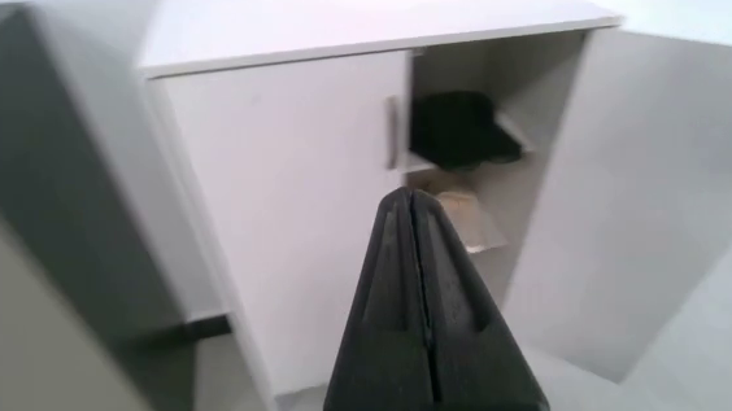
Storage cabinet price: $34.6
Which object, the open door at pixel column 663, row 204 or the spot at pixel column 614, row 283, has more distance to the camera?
the spot at pixel column 614, row 283
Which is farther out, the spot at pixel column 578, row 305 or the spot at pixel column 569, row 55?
the spot at pixel column 578, row 305
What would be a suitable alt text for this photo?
A dark gripper points toward a white cabinet with some items on its shelves.
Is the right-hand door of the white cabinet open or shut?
The right-hand door is open.
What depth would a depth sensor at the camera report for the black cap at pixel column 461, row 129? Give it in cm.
65.2 centimetres
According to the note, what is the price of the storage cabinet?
The storage cabinet is priced at $34.6.
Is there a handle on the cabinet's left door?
Yes, the left door has a handle.
